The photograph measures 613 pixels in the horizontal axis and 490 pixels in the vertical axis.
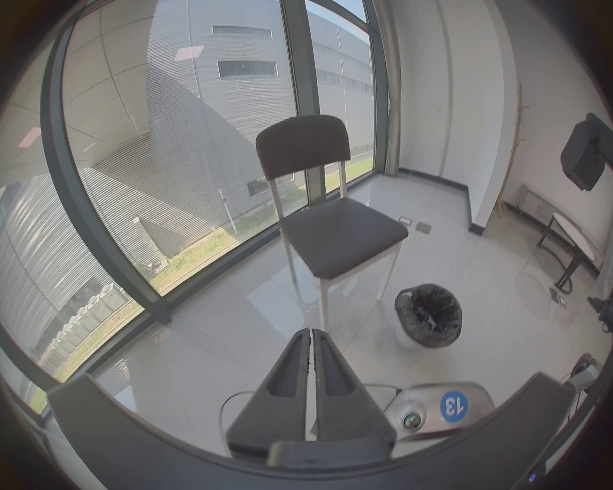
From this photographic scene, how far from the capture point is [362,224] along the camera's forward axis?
0.57m

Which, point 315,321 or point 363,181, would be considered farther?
point 363,181

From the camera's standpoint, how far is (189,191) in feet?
2.64

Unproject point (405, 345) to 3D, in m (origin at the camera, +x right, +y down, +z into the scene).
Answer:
(0.427, 0.424, 0.574)

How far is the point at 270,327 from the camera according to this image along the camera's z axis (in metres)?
0.75

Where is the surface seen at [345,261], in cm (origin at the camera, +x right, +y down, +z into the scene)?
(10.7, 4.2, 44.3)

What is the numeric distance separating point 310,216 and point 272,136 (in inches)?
12.83

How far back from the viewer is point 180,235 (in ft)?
2.80

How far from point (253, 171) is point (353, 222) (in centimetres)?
84.1

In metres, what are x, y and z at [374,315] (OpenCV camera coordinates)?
(0.337, 0.342, 0.742)

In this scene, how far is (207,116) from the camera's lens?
69.6 cm

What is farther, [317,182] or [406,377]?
[317,182]

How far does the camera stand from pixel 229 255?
1.09 m

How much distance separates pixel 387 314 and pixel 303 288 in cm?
47.1

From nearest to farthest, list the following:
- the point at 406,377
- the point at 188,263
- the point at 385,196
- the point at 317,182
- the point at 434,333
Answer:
1. the point at 434,333
2. the point at 406,377
3. the point at 188,263
4. the point at 317,182
5. the point at 385,196

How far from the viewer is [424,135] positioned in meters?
1.77

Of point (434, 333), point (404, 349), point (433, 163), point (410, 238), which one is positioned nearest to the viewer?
point (434, 333)

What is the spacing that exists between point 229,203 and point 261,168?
33.3cm

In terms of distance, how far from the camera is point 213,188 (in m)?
0.91

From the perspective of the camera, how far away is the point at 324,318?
0.60 metres

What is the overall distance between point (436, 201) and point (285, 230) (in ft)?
6.16

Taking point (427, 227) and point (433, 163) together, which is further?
point (433, 163)

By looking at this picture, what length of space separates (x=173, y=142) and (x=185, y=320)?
3.265 feet
